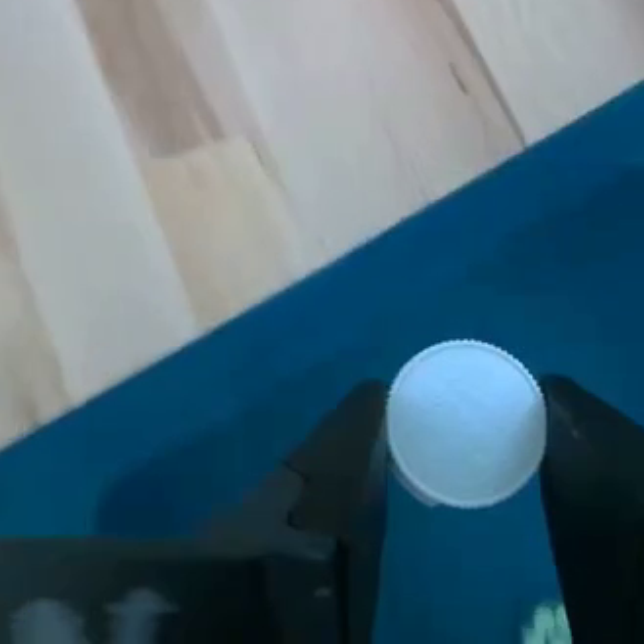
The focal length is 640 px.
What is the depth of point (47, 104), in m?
0.22
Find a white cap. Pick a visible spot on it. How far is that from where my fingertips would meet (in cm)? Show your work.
Where the fingertips would meet: pixel (439, 401), depth ≈ 10.9 cm
White cap: pixel (464, 425), depth ≈ 9.9 cm
Forward = object depth - fingertip depth = 9.9 - 10.9 = -1.0 cm
Right of the fingertips ≈ 0.3 cm
Down from the fingertips ≈ 0.2 cm
Distance = sqrt(forward^2 + right^2 + down^2) = sqrt((-1.0)^2 + 0.3^2 + 0.2^2) = 1.1 cm
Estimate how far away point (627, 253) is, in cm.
23.7
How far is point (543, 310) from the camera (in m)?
0.23
